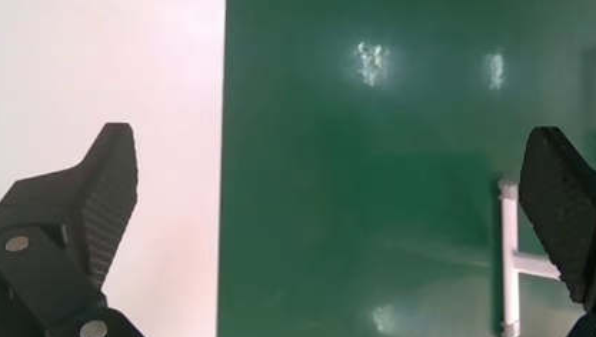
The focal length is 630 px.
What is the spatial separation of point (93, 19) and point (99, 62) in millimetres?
20

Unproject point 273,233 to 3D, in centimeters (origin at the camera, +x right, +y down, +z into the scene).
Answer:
(-1.4, 3.8, 37.4)

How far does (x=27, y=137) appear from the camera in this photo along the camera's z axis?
10.52 inches

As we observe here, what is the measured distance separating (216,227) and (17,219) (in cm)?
22.6

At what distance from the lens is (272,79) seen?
36.6 cm

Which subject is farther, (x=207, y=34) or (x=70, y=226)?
(x=207, y=34)

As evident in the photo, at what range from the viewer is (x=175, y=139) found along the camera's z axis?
31.0 cm

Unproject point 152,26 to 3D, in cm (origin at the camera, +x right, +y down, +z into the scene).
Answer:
(-7.1, -6.9, 29.8)

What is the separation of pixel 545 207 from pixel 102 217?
9.5 centimetres

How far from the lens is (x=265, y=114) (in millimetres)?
364

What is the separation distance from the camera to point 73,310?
0.285 ft

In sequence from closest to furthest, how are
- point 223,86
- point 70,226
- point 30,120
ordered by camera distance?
1. point 70,226
2. point 30,120
3. point 223,86

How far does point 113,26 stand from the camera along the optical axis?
0.941 feet

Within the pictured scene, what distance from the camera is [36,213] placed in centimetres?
10.9

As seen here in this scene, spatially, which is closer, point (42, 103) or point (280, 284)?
point (42, 103)

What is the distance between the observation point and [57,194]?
115mm

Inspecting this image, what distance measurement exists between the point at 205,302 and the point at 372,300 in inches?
6.31

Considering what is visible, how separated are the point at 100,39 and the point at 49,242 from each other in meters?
0.204

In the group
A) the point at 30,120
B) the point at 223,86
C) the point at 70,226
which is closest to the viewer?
the point at 70,226

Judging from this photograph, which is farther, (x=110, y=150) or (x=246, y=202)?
(x=246, y=202)

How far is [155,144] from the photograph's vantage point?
0.304 m

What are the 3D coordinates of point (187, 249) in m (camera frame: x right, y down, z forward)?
(-0.055, 0.040, 0.319)

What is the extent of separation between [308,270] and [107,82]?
0.179m
